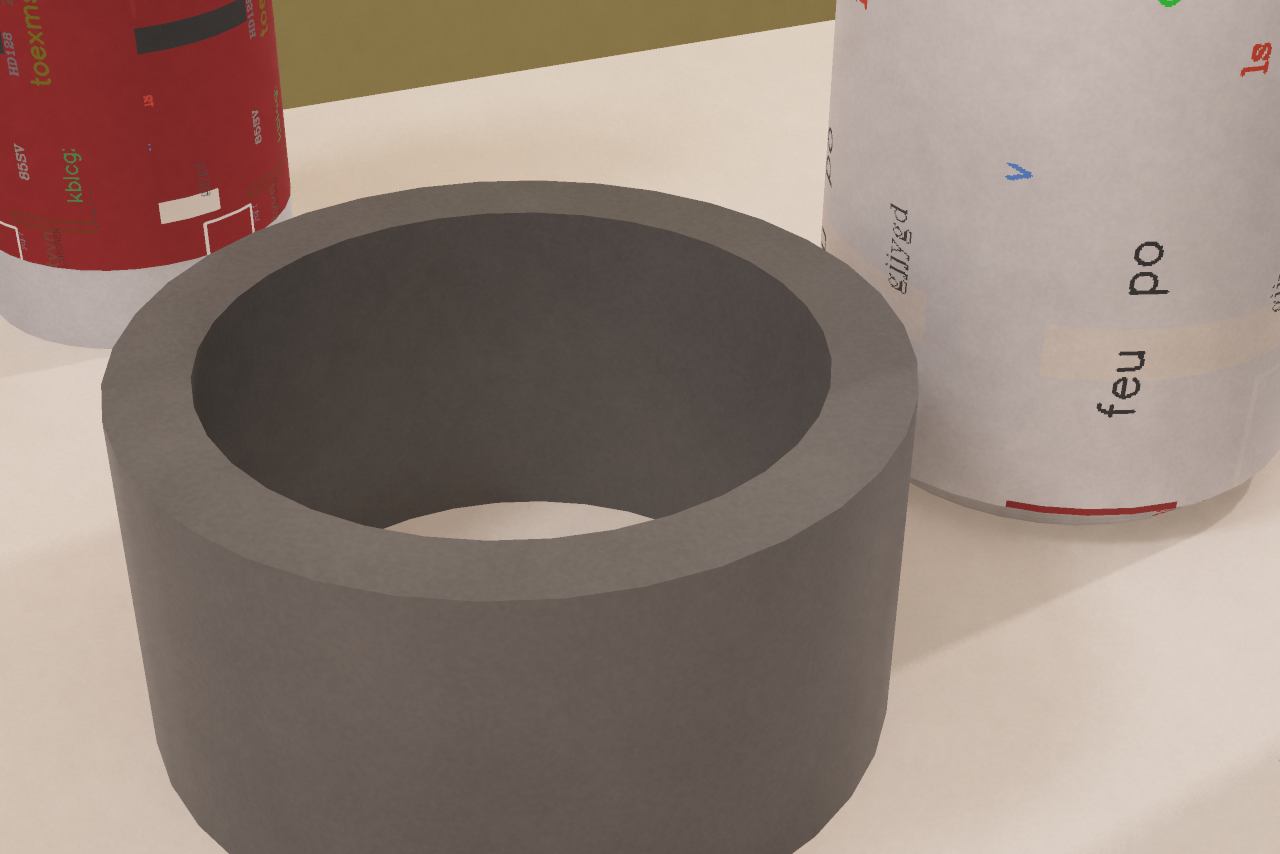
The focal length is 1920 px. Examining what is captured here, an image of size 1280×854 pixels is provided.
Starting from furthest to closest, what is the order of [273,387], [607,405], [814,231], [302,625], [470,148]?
[470,148] > [814,231] > [607,405] > [273,387] > [302,625]

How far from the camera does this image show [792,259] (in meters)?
0.25

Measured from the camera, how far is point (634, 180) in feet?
1.25

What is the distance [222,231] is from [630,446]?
88mm

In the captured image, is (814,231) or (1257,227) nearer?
(1257,227)

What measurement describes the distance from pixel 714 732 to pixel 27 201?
6.54 inches

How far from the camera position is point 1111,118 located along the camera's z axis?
9.54 inches

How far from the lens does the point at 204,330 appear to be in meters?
0.23

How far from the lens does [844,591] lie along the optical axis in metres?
0.21

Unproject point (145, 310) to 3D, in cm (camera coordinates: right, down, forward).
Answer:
(-6.1, -1.4, 23.8)

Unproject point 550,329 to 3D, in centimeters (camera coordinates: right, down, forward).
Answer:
(-1.3, -1.4, 27.1)

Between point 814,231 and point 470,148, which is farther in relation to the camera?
point 470,148

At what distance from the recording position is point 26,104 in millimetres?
301

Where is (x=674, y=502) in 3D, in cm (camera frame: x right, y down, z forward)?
(0.5, 1.1, 28.0)

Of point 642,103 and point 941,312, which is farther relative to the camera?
point 642,103

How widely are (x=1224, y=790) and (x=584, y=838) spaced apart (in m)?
0.08

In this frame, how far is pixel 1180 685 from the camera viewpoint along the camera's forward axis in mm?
253

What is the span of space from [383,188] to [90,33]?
0.09m

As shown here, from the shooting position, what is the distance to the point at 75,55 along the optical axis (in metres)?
0.30

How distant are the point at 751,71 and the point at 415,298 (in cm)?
18.5

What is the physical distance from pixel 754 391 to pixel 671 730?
0.07m

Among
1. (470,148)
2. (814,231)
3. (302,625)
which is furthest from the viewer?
(470,148)

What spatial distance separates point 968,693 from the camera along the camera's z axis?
0.25 m
